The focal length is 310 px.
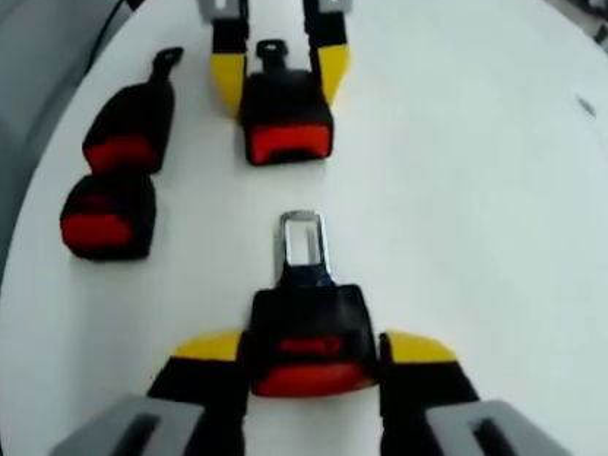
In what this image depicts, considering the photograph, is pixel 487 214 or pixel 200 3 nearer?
pixel 200 3

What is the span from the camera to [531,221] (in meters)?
0.17

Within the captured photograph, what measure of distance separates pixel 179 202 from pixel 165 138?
1.77 inches

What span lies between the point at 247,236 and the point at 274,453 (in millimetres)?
108

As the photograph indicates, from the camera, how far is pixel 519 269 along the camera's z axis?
0.15 m

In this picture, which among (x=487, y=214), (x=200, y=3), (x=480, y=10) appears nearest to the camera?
(x=200, y=3)

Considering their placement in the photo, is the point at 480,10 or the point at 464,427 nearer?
the point at 464,427

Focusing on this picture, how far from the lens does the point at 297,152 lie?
16.7 centimetres

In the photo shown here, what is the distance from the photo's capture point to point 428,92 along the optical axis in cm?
22.4

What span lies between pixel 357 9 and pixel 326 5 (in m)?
0.21

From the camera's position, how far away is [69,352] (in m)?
0.12

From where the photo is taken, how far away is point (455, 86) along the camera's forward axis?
0.23m

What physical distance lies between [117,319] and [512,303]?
21.2cm

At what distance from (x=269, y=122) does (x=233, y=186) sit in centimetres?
4.3

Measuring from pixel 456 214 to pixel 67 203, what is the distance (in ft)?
0.72

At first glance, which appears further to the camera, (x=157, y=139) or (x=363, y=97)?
(x=363, y=97)

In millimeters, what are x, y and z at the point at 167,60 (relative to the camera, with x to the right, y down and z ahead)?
(-122, -145, 225)

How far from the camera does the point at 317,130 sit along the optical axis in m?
0.16

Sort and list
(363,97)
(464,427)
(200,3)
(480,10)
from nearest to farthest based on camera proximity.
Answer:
(464,427)
(200,3)
(363,97)
(480,10)

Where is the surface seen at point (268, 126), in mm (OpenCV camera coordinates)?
(-18, -52, 151)

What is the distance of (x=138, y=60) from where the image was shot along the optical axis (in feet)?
0.77

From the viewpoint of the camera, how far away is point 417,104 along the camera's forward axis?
0.705 ft

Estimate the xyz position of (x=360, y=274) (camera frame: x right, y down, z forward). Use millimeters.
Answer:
(28, 23, 150)
